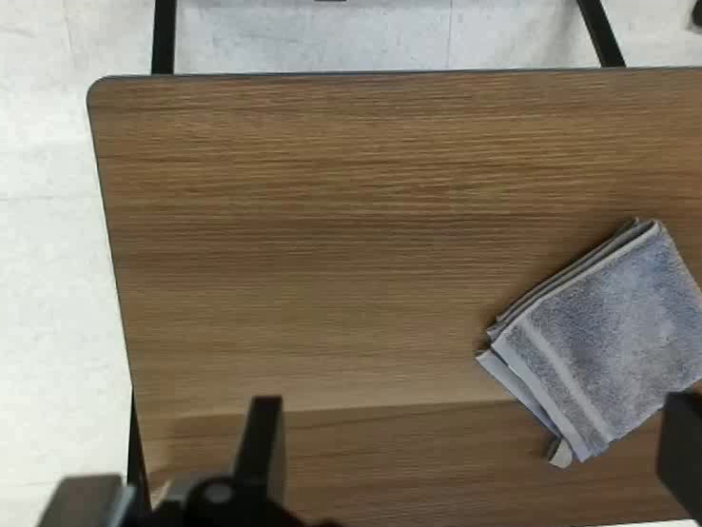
Prompt: depth of the table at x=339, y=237
A: 915 mm
B: 569 mm
Response: B

Prompt: depth of the towel
A: 340 mm
B: 1189 mm
C: 636 mm
Response: C

Prompt: Give your best guess for how wide the towel is.
A: 271 mm
B: 186 mm
Response: B

Prompt: For the log: distance between the table and the towel at x=618, y=342?
A: 482 mm
B: 275 mm
C: 847 mm
Response: B

